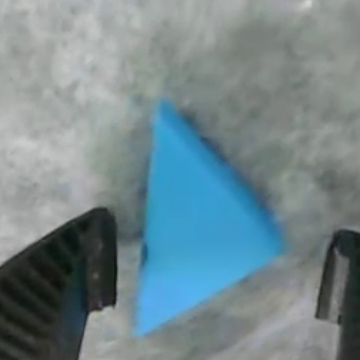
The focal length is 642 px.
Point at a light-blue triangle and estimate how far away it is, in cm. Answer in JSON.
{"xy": [196, 214], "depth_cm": 11.2}
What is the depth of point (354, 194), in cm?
11.3
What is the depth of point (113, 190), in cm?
11.5
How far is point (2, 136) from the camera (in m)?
0.11
